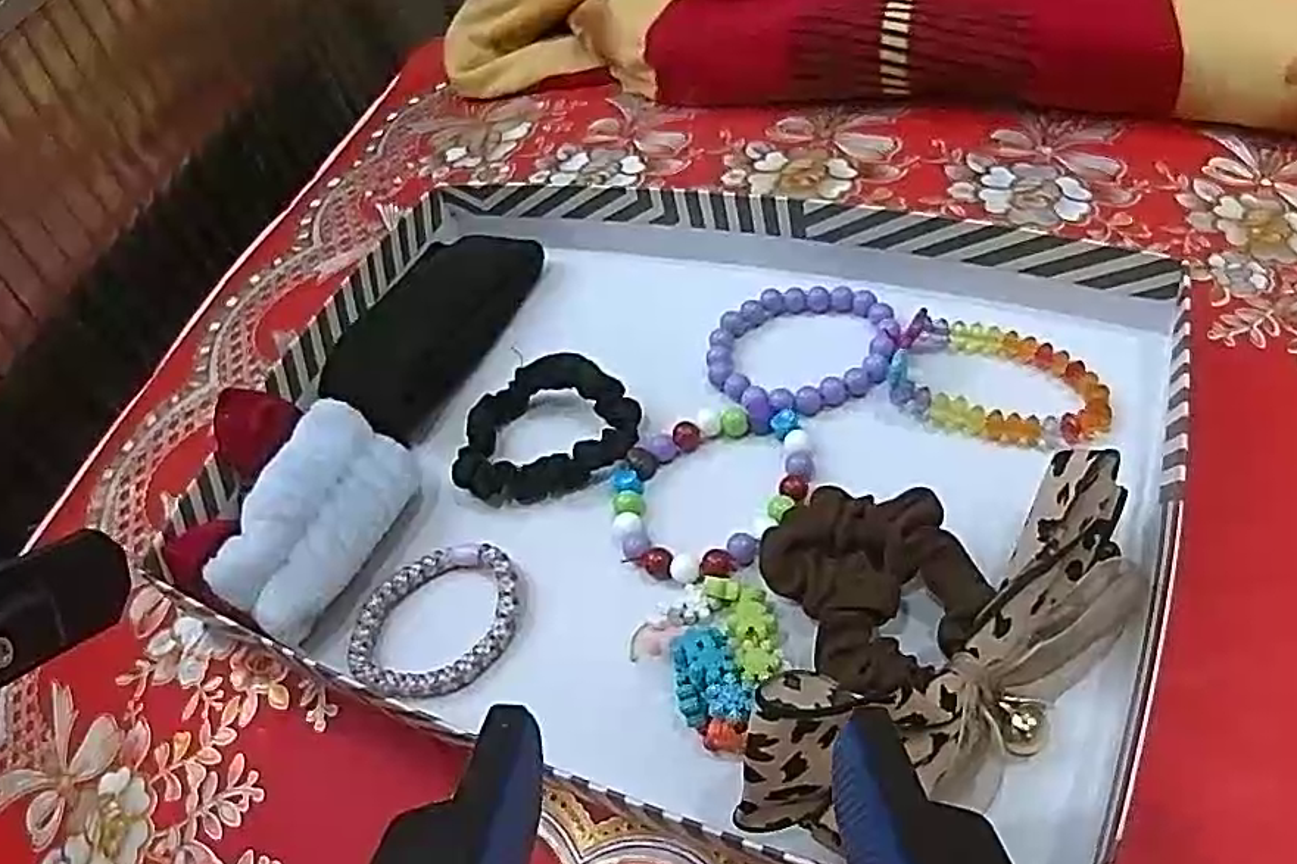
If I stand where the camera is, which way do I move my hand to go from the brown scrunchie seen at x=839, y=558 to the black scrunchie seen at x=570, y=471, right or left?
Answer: left
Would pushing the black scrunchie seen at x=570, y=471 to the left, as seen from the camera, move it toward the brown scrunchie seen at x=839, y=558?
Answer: no
